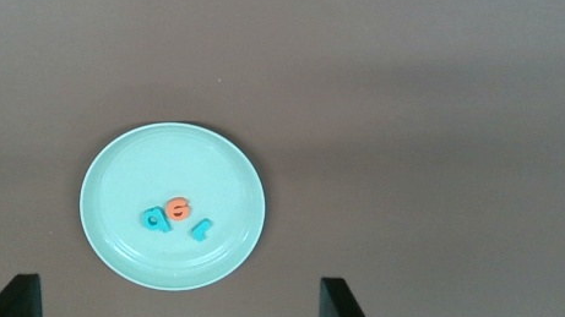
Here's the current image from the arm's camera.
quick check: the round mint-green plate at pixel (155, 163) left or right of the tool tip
left
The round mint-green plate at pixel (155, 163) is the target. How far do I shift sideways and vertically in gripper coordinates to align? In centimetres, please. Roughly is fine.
left by 5 cm, then down by 3 cm
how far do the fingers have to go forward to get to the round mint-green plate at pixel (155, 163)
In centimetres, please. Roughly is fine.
35 cm
